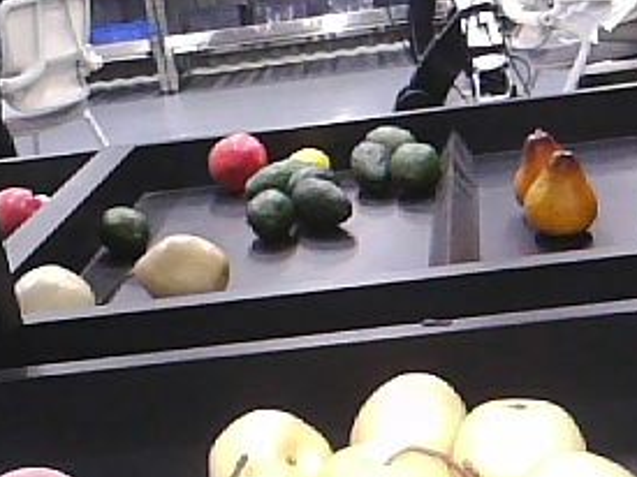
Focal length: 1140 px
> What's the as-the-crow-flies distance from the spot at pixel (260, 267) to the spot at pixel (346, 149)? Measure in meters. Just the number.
0.41
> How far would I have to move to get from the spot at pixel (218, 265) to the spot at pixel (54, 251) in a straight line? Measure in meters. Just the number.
0.24
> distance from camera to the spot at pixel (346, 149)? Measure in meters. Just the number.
1.58
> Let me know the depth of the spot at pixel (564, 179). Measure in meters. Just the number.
1.15
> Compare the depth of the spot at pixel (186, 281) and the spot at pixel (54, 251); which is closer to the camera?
spot at pixel (186, 281)
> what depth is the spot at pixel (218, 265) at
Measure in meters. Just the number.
1.09
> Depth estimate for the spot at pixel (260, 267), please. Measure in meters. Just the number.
1.22
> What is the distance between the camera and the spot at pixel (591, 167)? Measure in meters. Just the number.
1.43
